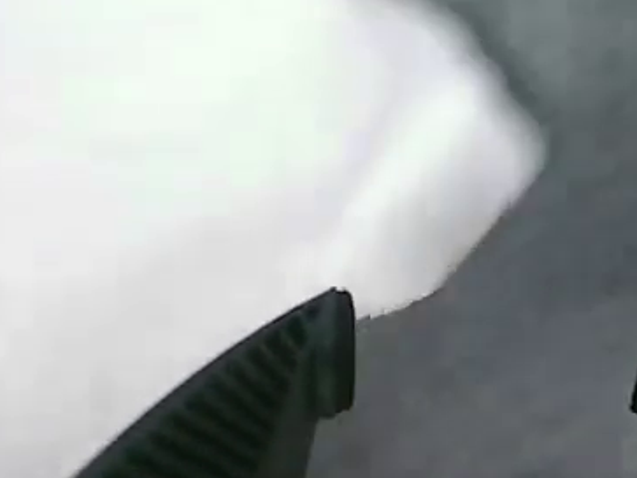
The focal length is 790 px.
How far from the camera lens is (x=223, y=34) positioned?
187mm

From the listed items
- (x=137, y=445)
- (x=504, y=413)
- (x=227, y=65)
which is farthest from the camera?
(x=504, y=413)

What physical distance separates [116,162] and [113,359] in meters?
0.05

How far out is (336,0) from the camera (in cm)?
19.0

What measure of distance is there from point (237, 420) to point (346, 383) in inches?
1.21

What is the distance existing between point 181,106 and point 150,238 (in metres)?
0.03

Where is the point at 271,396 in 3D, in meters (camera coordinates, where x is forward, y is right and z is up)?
(0.109, -0.006, -0.021)

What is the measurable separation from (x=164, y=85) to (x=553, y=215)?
0.372 ft

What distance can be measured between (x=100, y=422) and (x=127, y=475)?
131 mm

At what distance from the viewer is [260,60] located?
19.1cm

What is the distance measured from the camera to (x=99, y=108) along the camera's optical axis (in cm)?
18.8

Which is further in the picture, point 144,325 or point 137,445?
point 144,325

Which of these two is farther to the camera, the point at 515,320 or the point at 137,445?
the point at 515,320

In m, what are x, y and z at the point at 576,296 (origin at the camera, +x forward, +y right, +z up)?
(0.236, 0.077, -0.017)

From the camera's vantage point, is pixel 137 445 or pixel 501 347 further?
pixel 501 347

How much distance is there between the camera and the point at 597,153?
0.22 metres

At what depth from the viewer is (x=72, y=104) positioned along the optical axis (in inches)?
7.34

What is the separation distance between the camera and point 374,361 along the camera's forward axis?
22.9 cm

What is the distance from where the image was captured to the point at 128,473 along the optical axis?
9.4 centimetres

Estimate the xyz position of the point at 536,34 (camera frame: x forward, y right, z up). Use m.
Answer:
(0.204, 0.057, 0.054)

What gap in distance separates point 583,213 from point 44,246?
145mm

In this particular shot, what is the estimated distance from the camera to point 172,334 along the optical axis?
0.21 metres

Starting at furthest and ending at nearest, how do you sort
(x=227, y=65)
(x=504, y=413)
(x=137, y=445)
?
(x=504, y=413) > (x=227, y=65) > (x=137, y=445)
